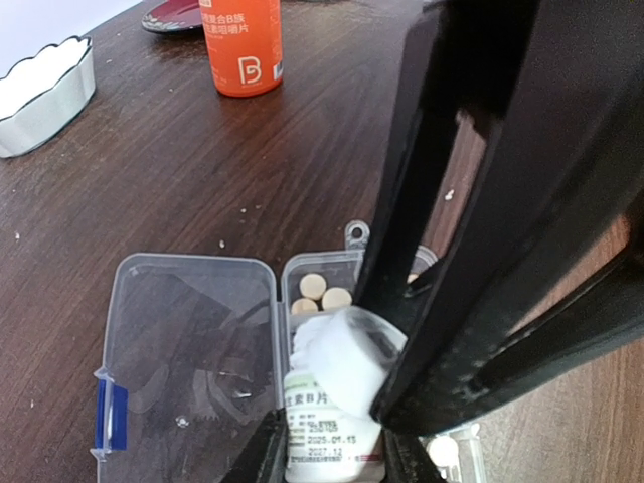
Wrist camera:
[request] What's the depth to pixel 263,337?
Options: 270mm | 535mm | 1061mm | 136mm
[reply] 136mm
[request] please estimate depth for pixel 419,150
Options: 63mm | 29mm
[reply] 63mm
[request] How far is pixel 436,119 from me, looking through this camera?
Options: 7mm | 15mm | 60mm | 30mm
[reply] 60mm
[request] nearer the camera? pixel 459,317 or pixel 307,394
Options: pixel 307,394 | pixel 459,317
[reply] pixel 459,317
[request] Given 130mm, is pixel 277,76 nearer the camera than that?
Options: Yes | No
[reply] No
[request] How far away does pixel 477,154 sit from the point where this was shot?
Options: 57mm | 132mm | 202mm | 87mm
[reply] 202mm
